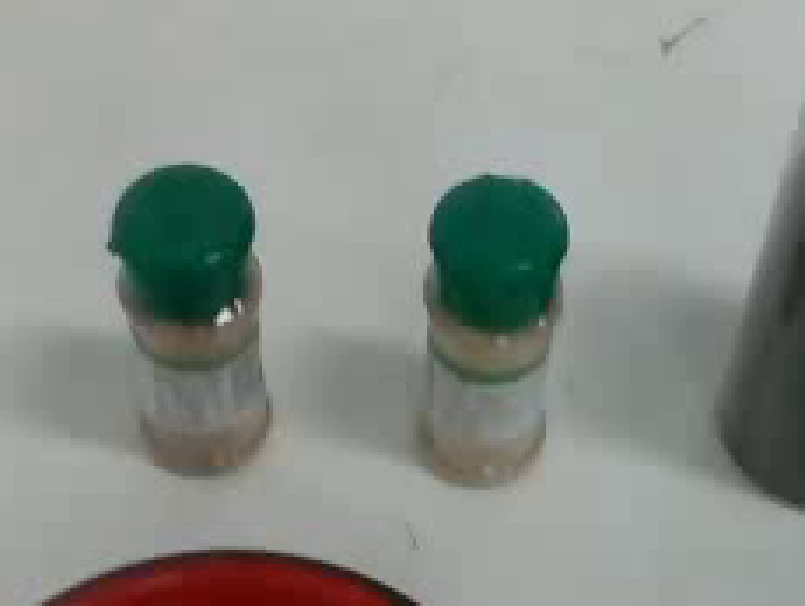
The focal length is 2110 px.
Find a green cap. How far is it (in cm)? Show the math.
Position in the image: (183, 229)
Opposite edges: (165, 317), (195, 166)
Size in pixels = sqrt((195 - 165)^2 + (317 - 166)^2) = 154 px
True size: about 4.0 cm
Distance from the camera = focal length * true size / size in pixels = 2110 * 4.0 / 154 = 54.8 cm
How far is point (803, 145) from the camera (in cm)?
51.9
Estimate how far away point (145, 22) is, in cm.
70.0
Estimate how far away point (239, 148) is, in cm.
67.5
